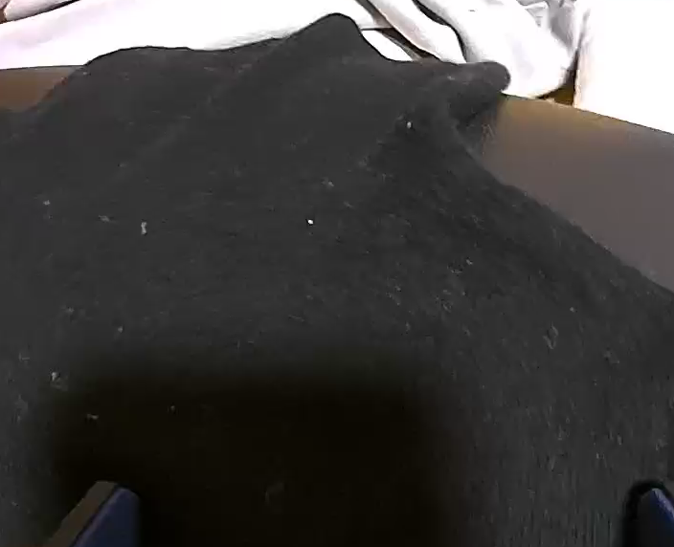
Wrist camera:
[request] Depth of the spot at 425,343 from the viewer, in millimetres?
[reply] 155 mm
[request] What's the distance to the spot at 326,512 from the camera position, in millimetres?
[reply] 129 mm
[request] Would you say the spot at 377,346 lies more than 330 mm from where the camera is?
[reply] no
